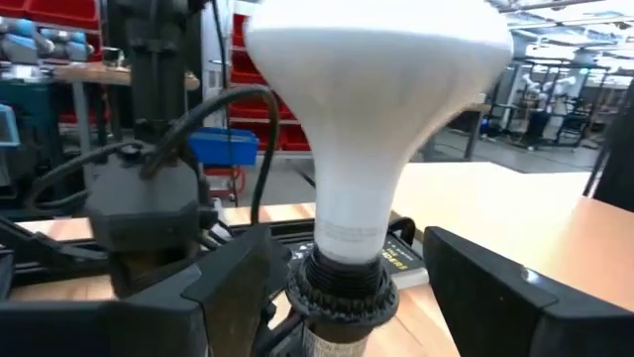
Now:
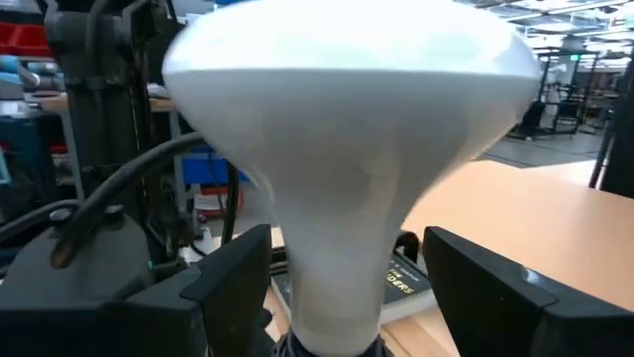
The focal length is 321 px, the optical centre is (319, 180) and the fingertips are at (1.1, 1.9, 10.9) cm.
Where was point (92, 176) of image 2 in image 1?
[144, 127]
